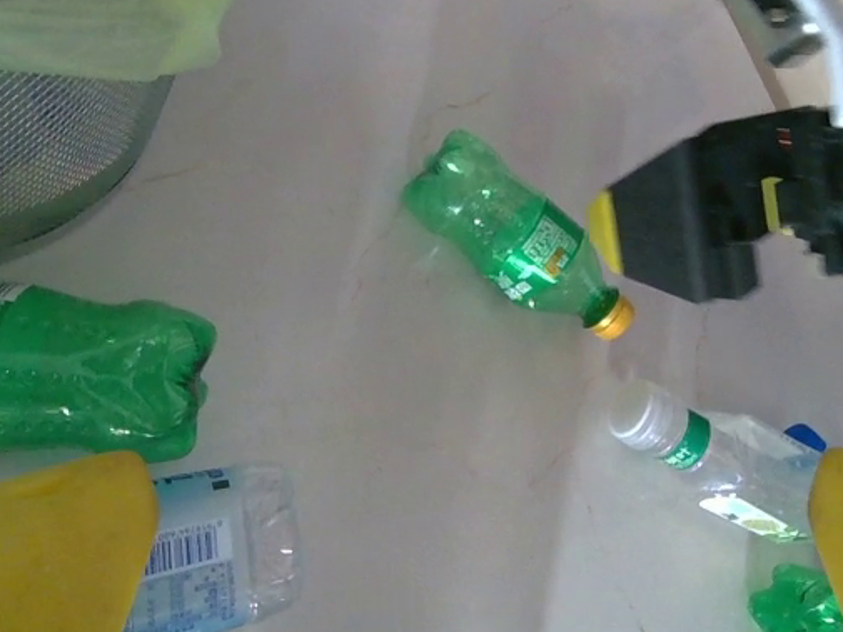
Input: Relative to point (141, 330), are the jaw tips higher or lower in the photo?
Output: lower
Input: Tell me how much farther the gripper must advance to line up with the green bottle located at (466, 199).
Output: ~27.8 cm
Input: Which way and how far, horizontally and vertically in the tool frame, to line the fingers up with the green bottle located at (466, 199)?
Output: left 0.6 cm / down 6.9 cm
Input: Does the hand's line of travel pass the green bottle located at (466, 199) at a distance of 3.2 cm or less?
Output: nope
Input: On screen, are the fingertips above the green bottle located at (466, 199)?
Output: nope
